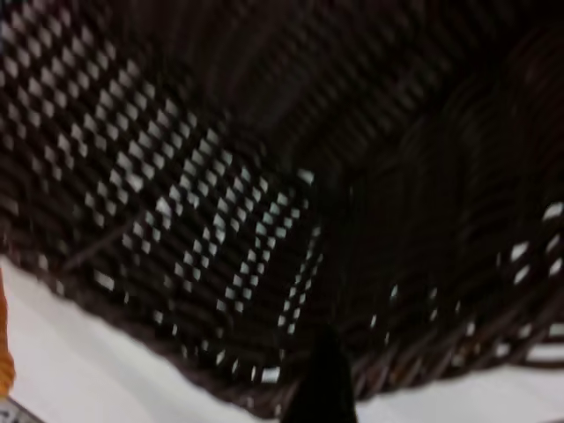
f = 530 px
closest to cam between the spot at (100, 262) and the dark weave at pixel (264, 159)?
The spot at (100, 262).

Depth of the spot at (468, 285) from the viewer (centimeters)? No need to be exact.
14 centimeters.

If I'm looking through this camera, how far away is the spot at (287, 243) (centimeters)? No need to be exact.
23 centimeters.

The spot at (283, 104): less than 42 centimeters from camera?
Yes.

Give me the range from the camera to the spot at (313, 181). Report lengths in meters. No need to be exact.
0.24 meters.

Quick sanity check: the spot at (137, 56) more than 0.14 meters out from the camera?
Yes.

